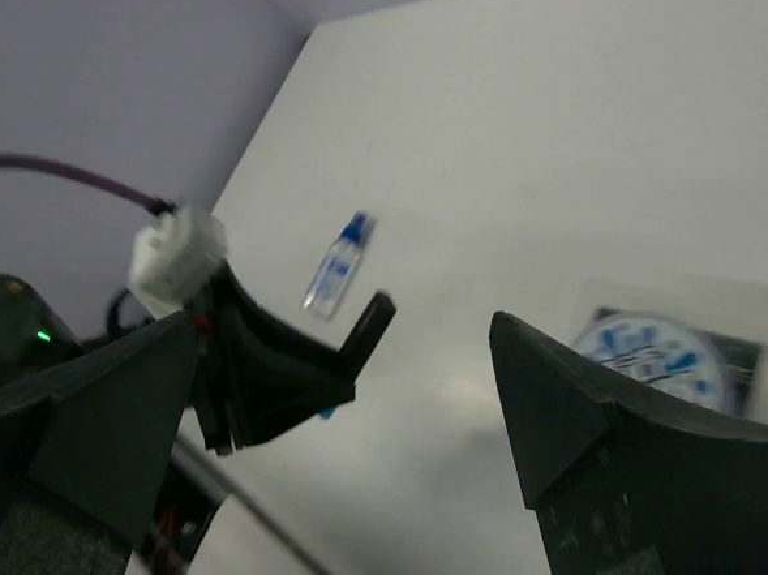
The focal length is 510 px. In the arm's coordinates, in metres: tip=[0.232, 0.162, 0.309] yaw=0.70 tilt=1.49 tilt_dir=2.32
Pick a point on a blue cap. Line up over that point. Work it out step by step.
Blue cap: at (355, 230)
Where the gripper would land: (615, 486)
Gap right in the image ≈ -0.200 m
Gap up in the image ≈ 0.292 m
Image right, in the arm's axes = (cos(yaw), sin(yaw)) = (cos(0.70), sin(0.70)) = (0.765, 0.644)
Image up, in the arm's axes = (-sin(yaw), cos(yaw)) = (-0.644, 0.765)
Move = gap right * image right + gap up * image up = -0.200 * (0.765, 0.644) + 0.292 * (-0.644, 0.765) = (-0.341, 0.095) m
New position = tip + move = (0.232, 0.162) + (-0.341, 0.095) = (-0.109, 0.257) m
Length of the move = sqrt((-0.341)^2 + 0.095^2) = 0.354 m
Lined up before the move (within 0.02 m)? 0.354 >= 0.02, so no
